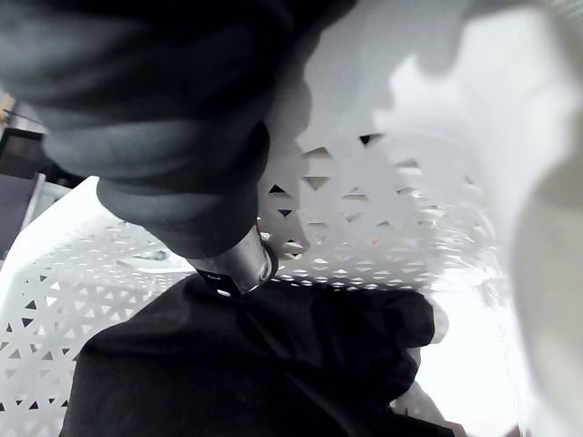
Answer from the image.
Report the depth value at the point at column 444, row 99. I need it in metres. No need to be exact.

About 0.07 metres from the camera.

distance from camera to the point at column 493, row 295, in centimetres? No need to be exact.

About 15 centimetres.

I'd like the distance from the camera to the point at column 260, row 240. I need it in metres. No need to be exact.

About 0.10 metres from the camera.

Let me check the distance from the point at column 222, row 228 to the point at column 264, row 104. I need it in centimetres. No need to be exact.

~4 centimetres

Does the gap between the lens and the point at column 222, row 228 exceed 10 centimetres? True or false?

false

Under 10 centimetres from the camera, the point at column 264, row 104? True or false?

true

